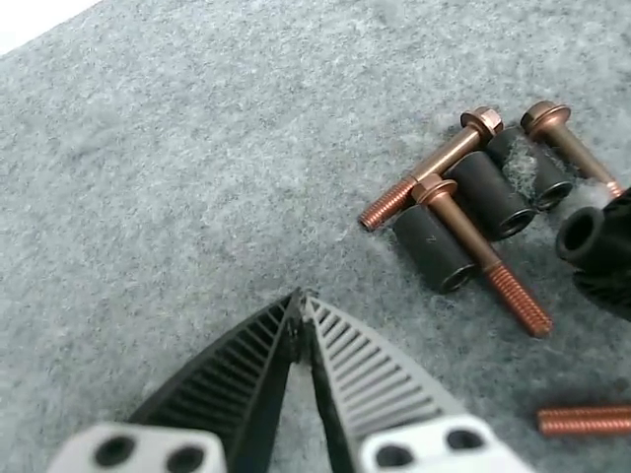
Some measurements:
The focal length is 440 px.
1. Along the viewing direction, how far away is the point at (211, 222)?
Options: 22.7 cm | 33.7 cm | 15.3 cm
22.7 cm
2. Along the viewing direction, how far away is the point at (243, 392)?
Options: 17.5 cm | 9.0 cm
9.0 cm
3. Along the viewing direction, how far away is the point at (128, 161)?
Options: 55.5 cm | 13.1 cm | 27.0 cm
27.0 cm
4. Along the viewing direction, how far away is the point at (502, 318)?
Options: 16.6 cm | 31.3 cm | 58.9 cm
16.6 cm
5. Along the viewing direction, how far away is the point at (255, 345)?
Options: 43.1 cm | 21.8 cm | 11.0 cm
11.0 cm
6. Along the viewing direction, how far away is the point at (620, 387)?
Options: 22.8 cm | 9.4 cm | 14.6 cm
14.6 cm
